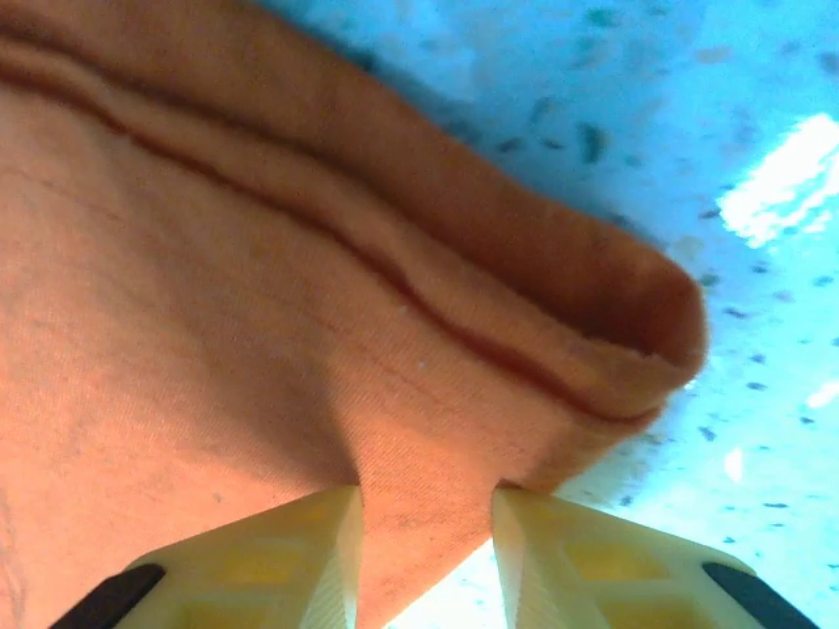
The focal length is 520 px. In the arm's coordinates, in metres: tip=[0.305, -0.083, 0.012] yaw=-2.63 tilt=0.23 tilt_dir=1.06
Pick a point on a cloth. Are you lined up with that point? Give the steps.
Cloth: at (264, 303)
Where the gripper would land: (429, 510)
Offset right in the image ~ -0.023 m
Offset up in the image ~ 0.043 m
Image right, in the arm's axes = (cos(yaw), sin(yaw)) = (cos(-2.63), sin(-2.63)) = (-0.872, -0.490)
Image up, in the arm's axes = (-sin(yaw), cos(yaw)) = (0.490, -0.872)
Move = offset right * image right + offset up * image up = -0.023 * (-0.872, -0.490) + 0.043 * (0.490, -0.872) = (0.041, -0.026) m
Goal = tip + move = (0.305, -0.083) + (0.041, -0.026) = (0.346, -0.109) m
Distance to move = sqrt(0.041**2 + (-0.026)**2) = 0.049 m
Lined up (within 0.02 m)? 0.049 >= 0.02, so no
